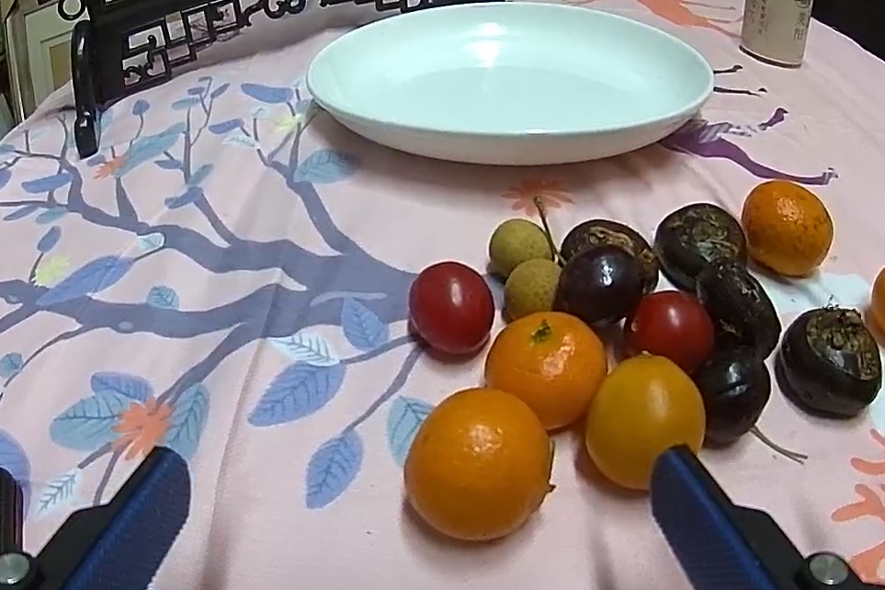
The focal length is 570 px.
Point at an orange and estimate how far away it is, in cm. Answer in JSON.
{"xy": [476, 470], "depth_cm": 13.0}
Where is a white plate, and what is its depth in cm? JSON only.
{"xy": [492, 85], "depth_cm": 36.0}
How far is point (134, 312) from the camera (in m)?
0.227
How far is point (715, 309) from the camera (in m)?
0.172
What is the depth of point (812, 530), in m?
0.132
